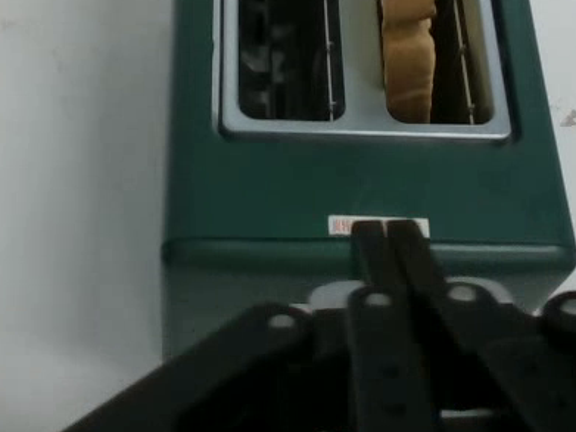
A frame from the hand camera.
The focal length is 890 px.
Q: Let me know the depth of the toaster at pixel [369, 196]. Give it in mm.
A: 271 millimetres
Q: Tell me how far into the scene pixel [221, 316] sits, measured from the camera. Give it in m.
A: 0.303 metres
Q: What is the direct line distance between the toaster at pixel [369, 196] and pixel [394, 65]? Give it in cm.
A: 4.4 centimetres
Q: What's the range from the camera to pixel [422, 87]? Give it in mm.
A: 286 millimetres
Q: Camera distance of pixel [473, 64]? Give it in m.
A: 0.307 metres
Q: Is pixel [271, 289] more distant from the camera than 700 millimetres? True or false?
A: false
